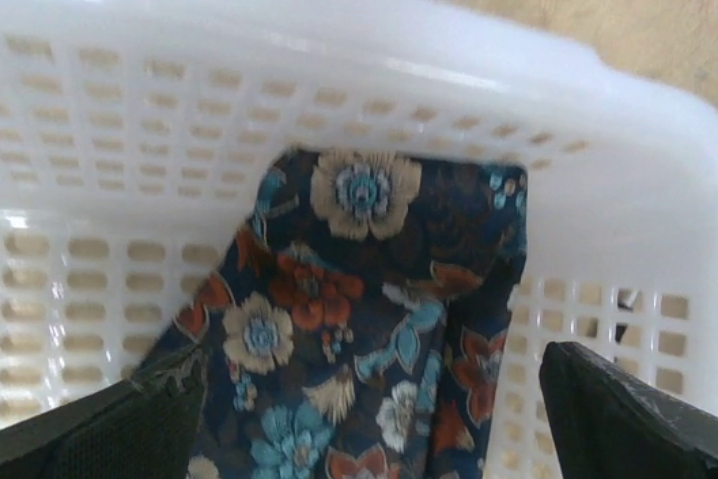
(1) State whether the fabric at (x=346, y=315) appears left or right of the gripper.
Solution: left
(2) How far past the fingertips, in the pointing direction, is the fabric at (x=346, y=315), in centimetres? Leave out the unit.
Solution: 3.8
